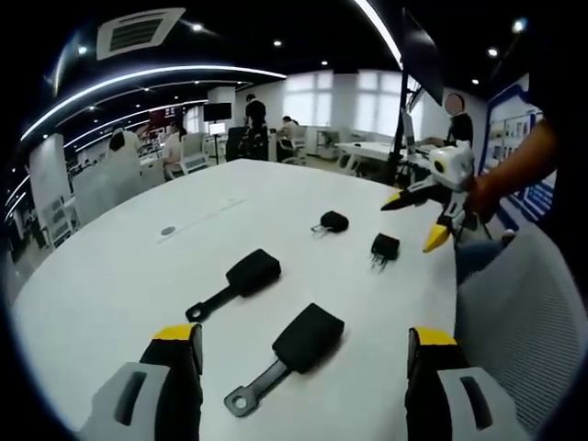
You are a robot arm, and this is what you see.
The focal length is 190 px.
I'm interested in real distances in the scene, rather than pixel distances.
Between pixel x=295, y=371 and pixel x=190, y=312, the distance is 6.3 in.
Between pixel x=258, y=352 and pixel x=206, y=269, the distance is 7.0 in.
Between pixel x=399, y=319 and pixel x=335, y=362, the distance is 4.3 in.
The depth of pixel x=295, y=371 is 6.8 in.
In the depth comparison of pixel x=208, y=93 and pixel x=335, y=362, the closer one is pixel x=335, y=362.
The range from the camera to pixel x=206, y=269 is 11.9 in.
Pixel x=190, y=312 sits 8.7 in from the camera.
